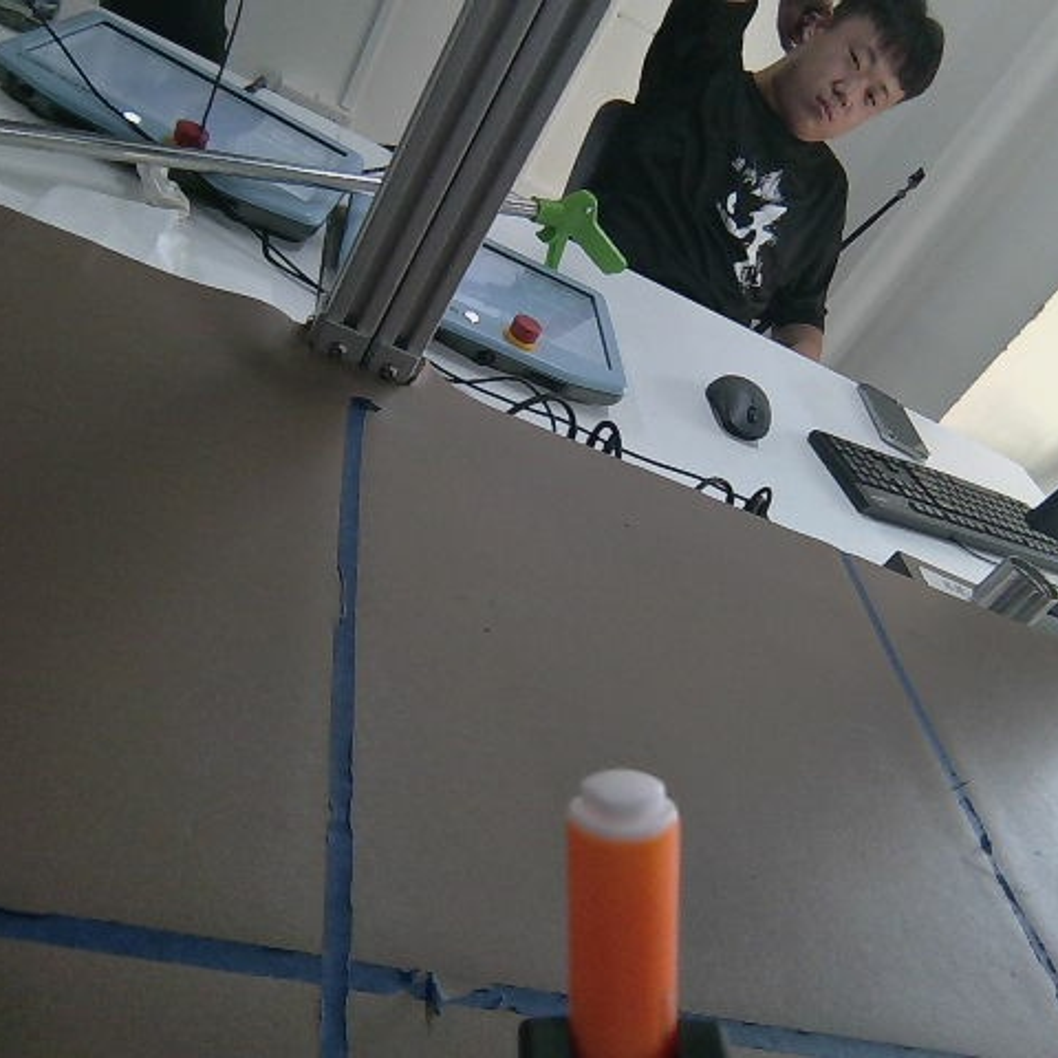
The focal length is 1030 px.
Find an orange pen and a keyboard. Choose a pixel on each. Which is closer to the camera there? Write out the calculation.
Orange pen: pixel (622, 821), depth: about 14.1 cm
Keyboard: pixel (895, 490), depth: about 122.2 cm
Comparison: 14.1 < 122.2
Answer: orange pen
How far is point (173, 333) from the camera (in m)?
0.554
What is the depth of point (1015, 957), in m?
0.536
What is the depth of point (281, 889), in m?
0.350
